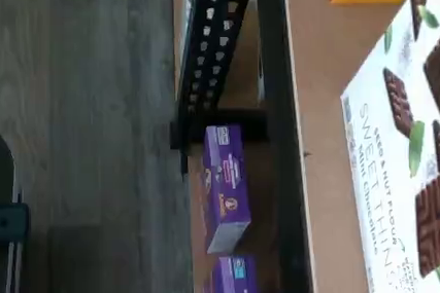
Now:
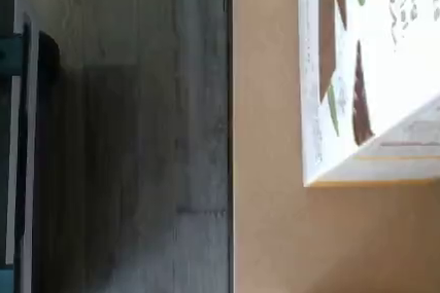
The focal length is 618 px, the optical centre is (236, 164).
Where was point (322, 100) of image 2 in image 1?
[424, 274]
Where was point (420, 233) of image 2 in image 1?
out of view
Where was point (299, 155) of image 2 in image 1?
out of view
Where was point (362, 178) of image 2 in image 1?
out of view
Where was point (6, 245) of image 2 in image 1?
out of view
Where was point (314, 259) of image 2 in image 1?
out of view
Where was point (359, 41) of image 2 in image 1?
out of view
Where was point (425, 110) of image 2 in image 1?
out of view
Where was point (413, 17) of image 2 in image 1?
out of view
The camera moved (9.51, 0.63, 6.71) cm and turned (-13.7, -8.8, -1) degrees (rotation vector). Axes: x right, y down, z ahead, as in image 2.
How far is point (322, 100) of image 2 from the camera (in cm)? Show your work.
In image 1: (424, 274)
Lens distortion: small
With the camera's turn undone = (424, 274) rotated by (13.7, 8.8, 1) degrees = (530, 131)
Shift in x = 530 - 322 = 208 px
Pixels from centre = 530 - 236 = 294 px
Depth = (focal length * move right - pixels from centre * move ahead) / shift = (618 * 9.51 - 294 * 6.71) / 208 = (5877.18 - 1972.74) / 208 = 3904.44 / 208 = 18.8 cm
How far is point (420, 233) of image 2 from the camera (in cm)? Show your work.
In image 1: out of view, so can't triangulate
Depth by eye ~ 25.4 cm
